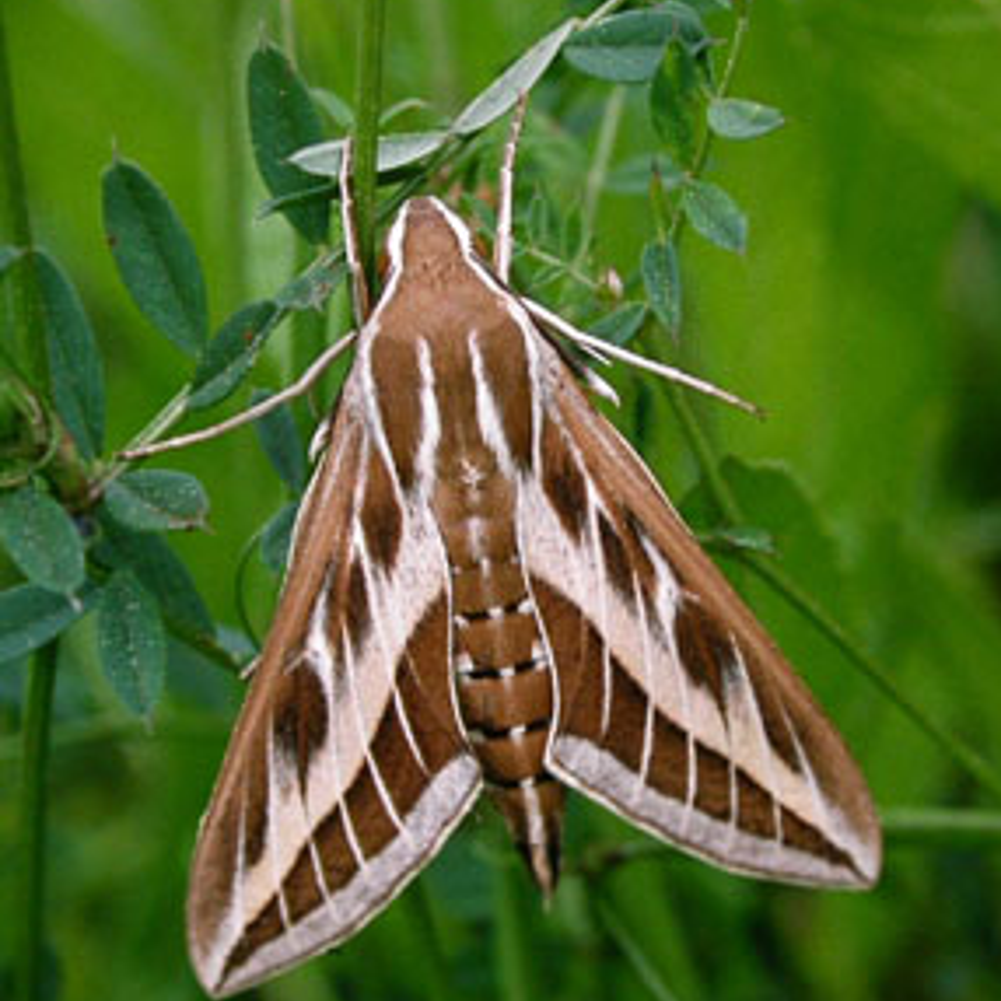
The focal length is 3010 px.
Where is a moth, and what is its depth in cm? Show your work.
Pixel: (498, 645)
Edges: (442, 204), (547, 890)
Size in pixels = sqrt((547 - 442)^2 + (890 - 204)^2) = 694 px
Actual size: about 3.9 cm
Distance = focal length * actual size / size in pixels = 3010 * 3.9 / 694 = 16.9 cm
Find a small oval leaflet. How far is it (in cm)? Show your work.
Pixel: (71, 358)
Edges: (47, 253), (96, 456)
Size in pixels = sqrt((96 - 47)^2 + (456 - 253)^2) = 209 px
Actual size: about 1.1 cm
Distance = focal length * actual size / size in pixels = 3010 * 1.1 / 209 = 15.8 cm
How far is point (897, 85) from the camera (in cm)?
21.4
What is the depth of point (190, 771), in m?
0.229
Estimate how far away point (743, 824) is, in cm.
16.7
